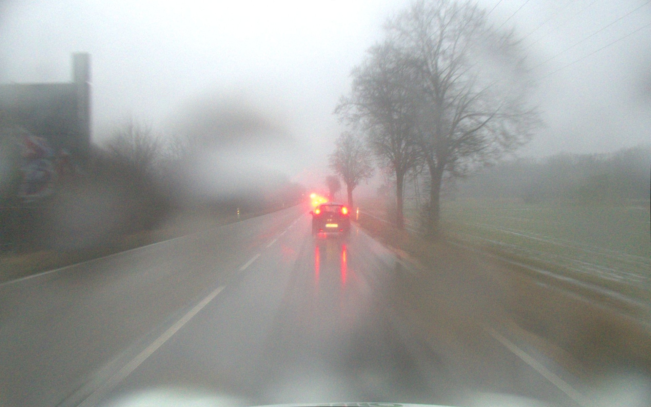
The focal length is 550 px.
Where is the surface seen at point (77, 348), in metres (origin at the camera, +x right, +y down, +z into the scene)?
(-2.65, 1.47, 5.72)

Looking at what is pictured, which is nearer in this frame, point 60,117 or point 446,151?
point 60,117

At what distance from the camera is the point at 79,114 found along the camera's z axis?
17.6 metres

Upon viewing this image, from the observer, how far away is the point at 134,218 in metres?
31.5

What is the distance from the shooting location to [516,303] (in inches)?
339

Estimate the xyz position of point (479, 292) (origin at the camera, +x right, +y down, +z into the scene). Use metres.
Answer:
(2.64, 1.57, 9.73)

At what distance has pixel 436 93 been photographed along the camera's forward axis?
27537 mm

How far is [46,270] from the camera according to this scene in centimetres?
1163

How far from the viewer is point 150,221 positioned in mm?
33263

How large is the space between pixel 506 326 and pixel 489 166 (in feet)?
55.4

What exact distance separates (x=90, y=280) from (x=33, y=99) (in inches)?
356

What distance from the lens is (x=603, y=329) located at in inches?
258

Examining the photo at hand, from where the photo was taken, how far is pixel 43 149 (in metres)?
17.7

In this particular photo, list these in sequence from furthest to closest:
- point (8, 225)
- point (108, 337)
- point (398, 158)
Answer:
point (398, 158) > point (8, 225) > point (108, 337)

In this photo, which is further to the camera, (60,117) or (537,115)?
(537,115)

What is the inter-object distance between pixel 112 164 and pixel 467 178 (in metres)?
18.8

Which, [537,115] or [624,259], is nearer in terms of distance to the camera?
[537,115]

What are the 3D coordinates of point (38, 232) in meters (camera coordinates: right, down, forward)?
(-11.28, 1.17, 21.09)

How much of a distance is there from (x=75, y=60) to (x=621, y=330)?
16931 mm

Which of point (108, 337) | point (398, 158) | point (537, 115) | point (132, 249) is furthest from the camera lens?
point (398, 158)

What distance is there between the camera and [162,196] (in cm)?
3705

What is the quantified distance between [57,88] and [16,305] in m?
11.7

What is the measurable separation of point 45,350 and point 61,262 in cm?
778
